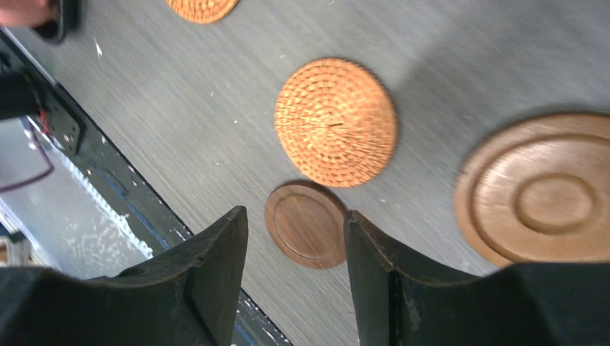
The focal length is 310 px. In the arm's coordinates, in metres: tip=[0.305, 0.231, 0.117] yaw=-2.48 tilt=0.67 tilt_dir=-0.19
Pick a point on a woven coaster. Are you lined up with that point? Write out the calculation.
Woven coaster: at (335, 114)
Spot straight below the gripper: (360, 154)
Offset right in the picture ≈ -0.023 m
Offset up in the picture ≈ 0.028 m
Picture right, in the arm's axes = (cos(yaw), sin(yaw)) = (cos(-2.48), sin(-2.48)) = (-0.789, -0.614)
Picture up, in the arm's axes = (-sin(yaw), cos(yaw)) = (0.614, -0.789)
Move = offset right × picture right + offset up × picture up = -0.023 × (-0.789, -0.614) + 0.028 × (0.614, -0.789) = (0.035, -0.008) m
New position = tip + move = (0.305, 0.231) + (0.035, -0.008) = (0.340, 0.223) m
Length of the move = √(0.035² + (-0.008)²) = 0.036 m
Lined up (within 0.02 m)? 0.036 ≥ 0.02, so no
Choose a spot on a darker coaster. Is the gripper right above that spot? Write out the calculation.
Darker coaster: at (306, 212)
Spot straight below the gripper: (360, 154)
Offset right in the picture ≈ -0.048 m
Offset up in the picture ≈ -0.063 m
Picture right, in the arm's axes = (cos(yaw), sin(yaw)) = (cos(-2.48), sin(-2.48)) = (-0.789, -0.614)
Picture up, in the arm's axes = (-sin(yaw), cos(yaw)) = (0.614, -0.789)
Move = offset right × picture right + offset up × picture up = -0.048 × (-0.789, -0.614) + (-0.063) × (0.614, -0.789) = (-0.001, 0.079) m
New position = tip + move = (0.305, 0.231) + (-0.001, 0.079) = (0.304, 0.310) m
Length of the move = √((-0.001)² + 0.079²) = 0.079 m
Lined up (within 0.02 m)? 0.079 ≥ 0.02, so no
